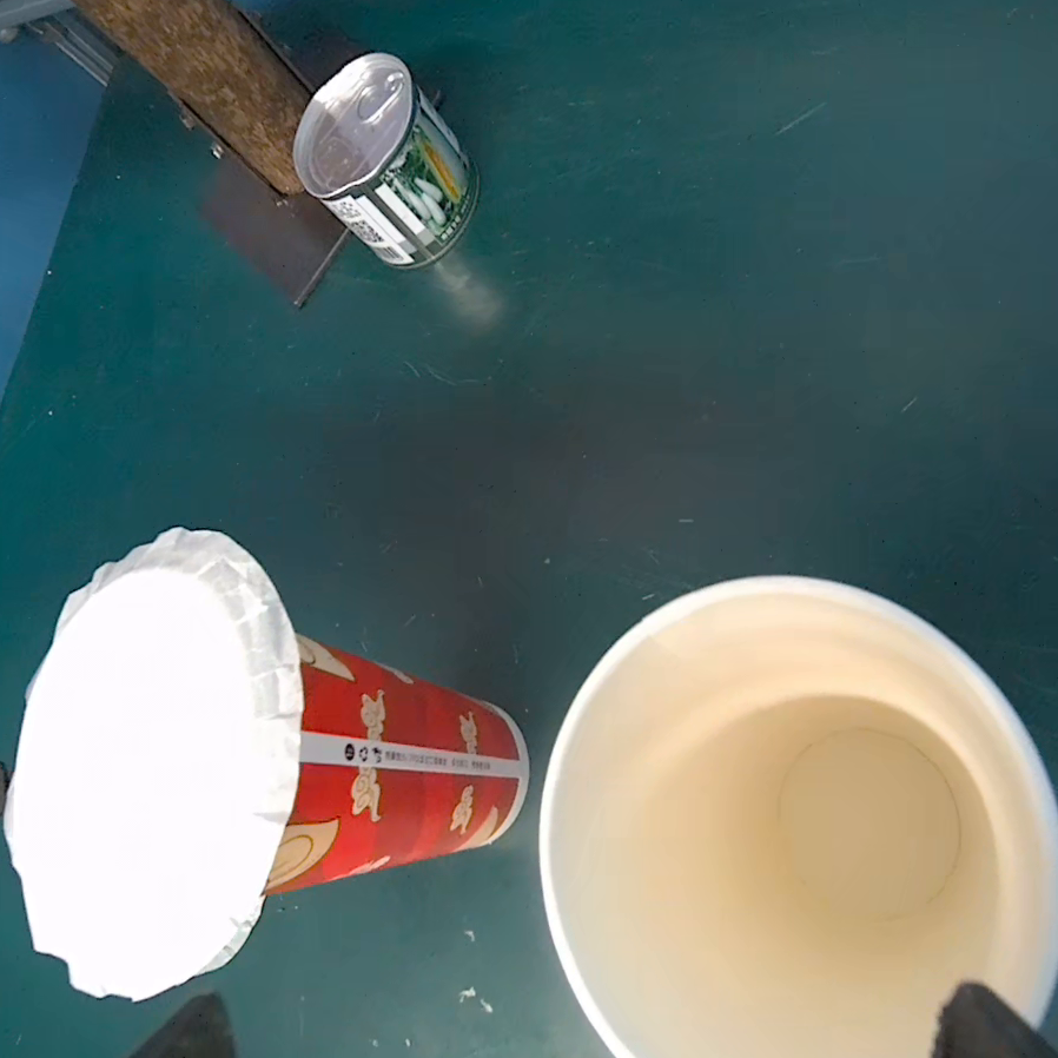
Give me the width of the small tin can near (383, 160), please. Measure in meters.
around 0.068 m
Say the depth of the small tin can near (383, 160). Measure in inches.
around 15.1 in
